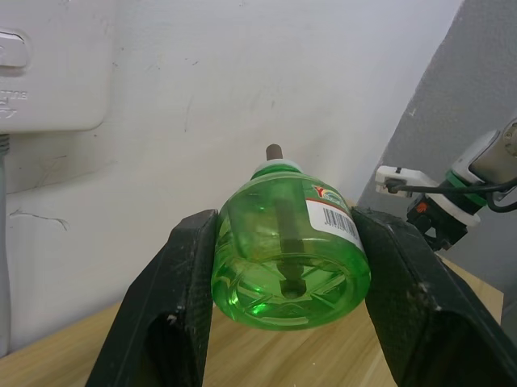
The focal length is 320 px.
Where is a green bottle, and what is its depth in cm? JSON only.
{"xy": [292, 270], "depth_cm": 7.7}
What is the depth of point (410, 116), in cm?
65.4
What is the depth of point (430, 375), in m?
0.063
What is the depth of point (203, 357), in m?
0.071
